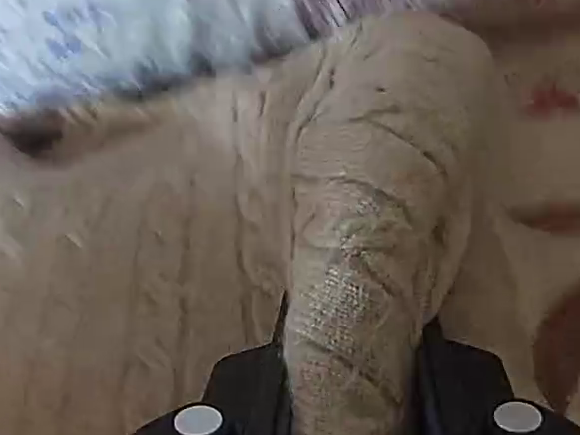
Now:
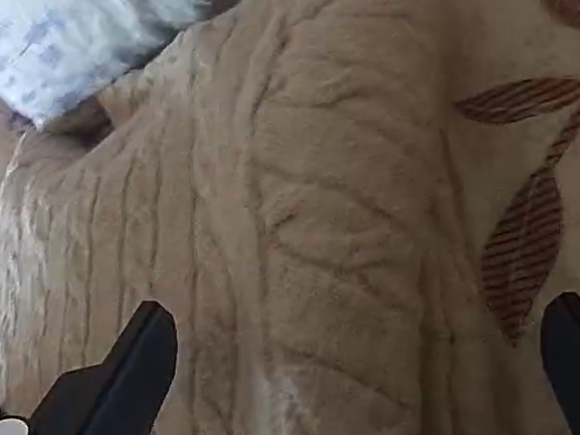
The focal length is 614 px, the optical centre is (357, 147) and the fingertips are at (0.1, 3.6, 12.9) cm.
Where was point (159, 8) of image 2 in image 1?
[213, 38]
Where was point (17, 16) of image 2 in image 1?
out of view
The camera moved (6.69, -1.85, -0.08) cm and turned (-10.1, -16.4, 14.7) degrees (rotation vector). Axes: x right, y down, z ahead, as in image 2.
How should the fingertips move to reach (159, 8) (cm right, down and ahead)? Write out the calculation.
In image 1: (213, 38)
Lens distortion: large, but it has little effect on this depth
Corrected for the turn = (213, 38) rotated by (10.1, 16.4, -14.7) degrees = (350, -54)
Shift in x = 350 - 159 = 191 px
Pixels from centre = 350 - 357 = -7 px
Depth = (focal length × move right - pixels from centre × move ahead) / shift = (614 × 6.69 - (-7) × (-0.08)) / 191 = (4107.66 - 0.56) / 191 = 4107.1 / 191 = 21.5 cm
Right of the camera ≈ -7.3 cm
Down from the camera ≈ -5.2 cm
From the fingertips = (right, down, depth) - fingertips = (-7.3, -5.2, 21.5) - (0.1, 3.6, 12.9) = (-7.4, -8.8, 8.6) cm
Is that point where the fingertips would close? no
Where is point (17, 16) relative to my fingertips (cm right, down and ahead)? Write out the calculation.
In image 1: out of view, so can't triangulate
Depth by eye ≈ 21.7 cm
Right of the camera ≈ -13.8 cm
Down from the camera ≈ -5.3 cm
From the fingertips = (right, down, depth) - fingertips = (-13.8, -5.3, 21.7) - (0.1, 3.6, 12.9) = (-13.9, -8.9, 8.8) cm
Is that point where the fingertips would close? no
